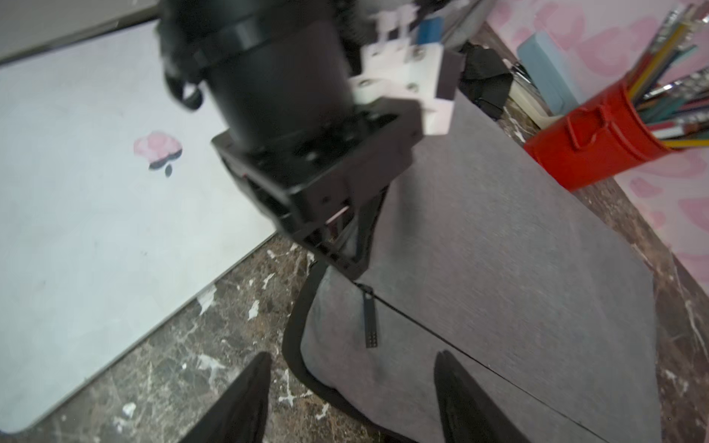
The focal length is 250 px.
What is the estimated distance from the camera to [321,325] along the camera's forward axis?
0.17m

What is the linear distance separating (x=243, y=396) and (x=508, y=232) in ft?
0.85

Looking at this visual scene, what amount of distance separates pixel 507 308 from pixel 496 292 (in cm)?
1.7

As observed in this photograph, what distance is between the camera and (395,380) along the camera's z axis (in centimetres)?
18.3

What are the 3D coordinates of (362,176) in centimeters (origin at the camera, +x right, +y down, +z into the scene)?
(0.3, -1.5, 9.1)

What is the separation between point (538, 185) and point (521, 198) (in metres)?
0.04

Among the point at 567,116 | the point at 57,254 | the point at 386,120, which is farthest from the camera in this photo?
the point at 567,116

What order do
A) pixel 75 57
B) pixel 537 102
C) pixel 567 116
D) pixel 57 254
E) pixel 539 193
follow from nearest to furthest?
pixel 57 254
pixel 75 57
pixel 539 193
pixel 567 116
pixel 537 102

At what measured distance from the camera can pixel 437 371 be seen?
0.308 ft

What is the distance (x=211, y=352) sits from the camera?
0.19 m

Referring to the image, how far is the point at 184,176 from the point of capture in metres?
0.20

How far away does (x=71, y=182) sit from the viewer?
0.18m

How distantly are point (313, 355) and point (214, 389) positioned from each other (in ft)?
0.28

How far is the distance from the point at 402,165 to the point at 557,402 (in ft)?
0.89

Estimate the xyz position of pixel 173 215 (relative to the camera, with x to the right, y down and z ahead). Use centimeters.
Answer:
(-14.2, -0.4, 19.5)

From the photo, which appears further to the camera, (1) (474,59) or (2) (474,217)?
(1) (474,59)

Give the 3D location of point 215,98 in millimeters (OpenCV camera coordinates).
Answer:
(-48, -40, 86)

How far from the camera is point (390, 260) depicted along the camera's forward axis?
0.20 m

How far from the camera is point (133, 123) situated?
0.664 feet

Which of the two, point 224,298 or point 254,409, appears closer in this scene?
point 254,409

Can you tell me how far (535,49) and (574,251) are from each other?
0.25 m

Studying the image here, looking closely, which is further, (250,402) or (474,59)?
(474,59)

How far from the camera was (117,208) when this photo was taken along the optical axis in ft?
0.61
